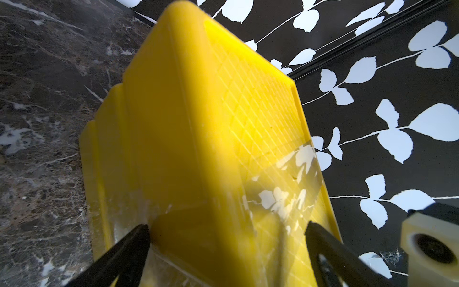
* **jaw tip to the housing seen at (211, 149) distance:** 0.056 metres
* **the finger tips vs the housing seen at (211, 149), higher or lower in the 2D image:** lower
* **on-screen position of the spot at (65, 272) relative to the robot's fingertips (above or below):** below
